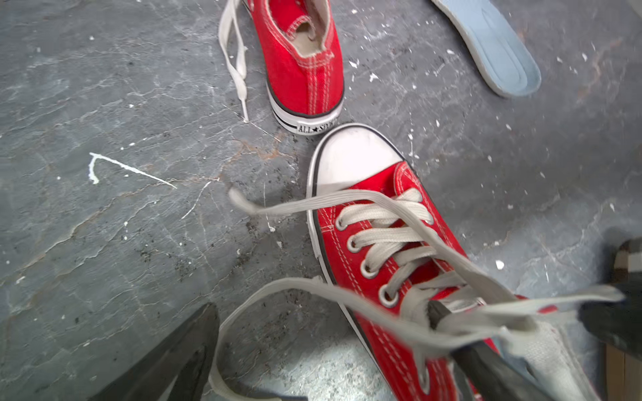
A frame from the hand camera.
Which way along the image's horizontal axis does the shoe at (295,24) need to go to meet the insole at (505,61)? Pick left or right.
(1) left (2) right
(2)
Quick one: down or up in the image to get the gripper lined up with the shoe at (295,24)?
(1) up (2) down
(1)
